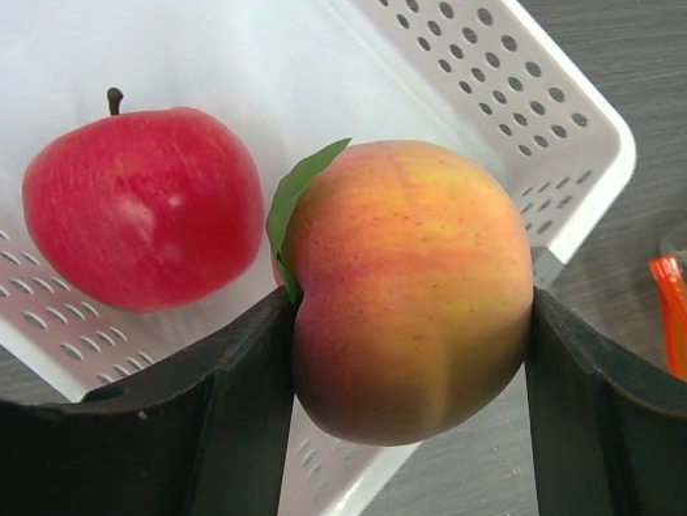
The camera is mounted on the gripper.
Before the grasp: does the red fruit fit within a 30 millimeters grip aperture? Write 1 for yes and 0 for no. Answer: 0
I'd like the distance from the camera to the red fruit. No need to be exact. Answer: ~168 millimeters
